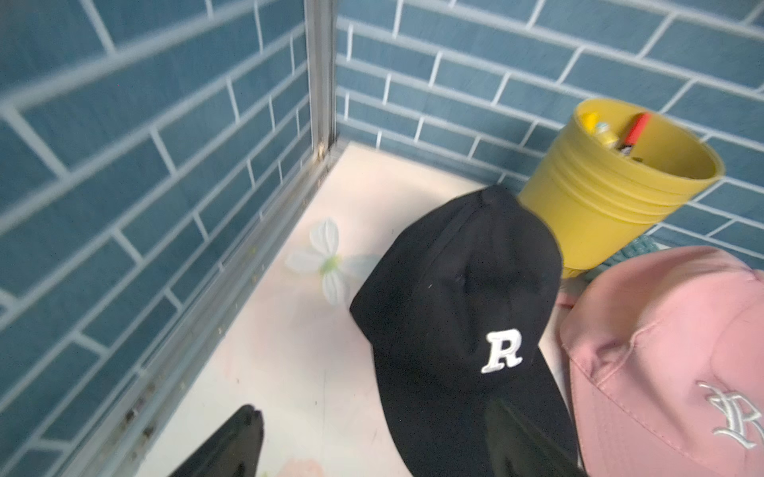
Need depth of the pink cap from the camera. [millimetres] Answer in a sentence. It's roughly 215 millimetres from the lens.
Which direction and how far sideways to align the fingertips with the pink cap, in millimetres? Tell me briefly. Close to 233 millimetres right.
